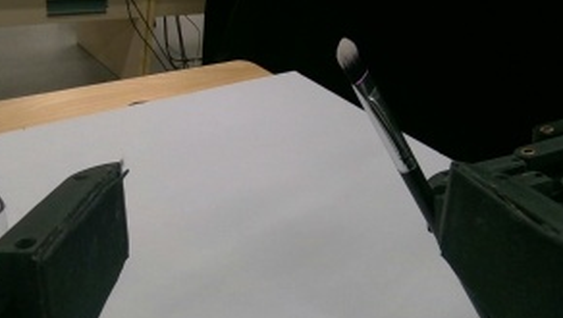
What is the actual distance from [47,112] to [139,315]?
0.952 ft

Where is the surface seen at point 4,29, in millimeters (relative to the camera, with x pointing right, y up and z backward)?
(-1344, 630, -1910)

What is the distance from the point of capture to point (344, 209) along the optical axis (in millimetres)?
395

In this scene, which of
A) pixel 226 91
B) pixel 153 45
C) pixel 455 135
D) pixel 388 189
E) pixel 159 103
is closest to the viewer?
pixel 388 189

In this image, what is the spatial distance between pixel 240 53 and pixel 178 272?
4.472 ft

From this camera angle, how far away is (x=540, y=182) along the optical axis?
0.158 m

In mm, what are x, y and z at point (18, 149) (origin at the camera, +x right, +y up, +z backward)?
(-232, 9, -347)

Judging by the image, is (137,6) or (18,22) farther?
(137,6)

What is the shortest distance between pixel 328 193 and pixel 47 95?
1.118 ft

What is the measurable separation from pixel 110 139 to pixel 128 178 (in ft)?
0.203

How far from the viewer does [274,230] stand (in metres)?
0.348

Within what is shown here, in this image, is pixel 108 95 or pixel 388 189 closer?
pixel 388 189

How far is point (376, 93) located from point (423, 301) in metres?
0.234

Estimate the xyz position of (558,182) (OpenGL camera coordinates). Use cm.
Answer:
(9.9, -0.8, -16.0)

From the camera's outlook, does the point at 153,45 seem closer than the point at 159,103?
No

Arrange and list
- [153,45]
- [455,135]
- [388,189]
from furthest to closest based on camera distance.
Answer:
[153,45] → [455,135] → [388,189]

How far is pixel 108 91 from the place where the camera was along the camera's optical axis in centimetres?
50.9

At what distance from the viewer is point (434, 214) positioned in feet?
0.540

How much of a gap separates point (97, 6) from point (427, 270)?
4.802 ft

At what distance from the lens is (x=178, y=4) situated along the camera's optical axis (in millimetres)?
1685

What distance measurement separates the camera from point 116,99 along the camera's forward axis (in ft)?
1.626

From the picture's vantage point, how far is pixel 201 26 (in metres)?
1.944

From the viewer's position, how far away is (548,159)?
0.184m
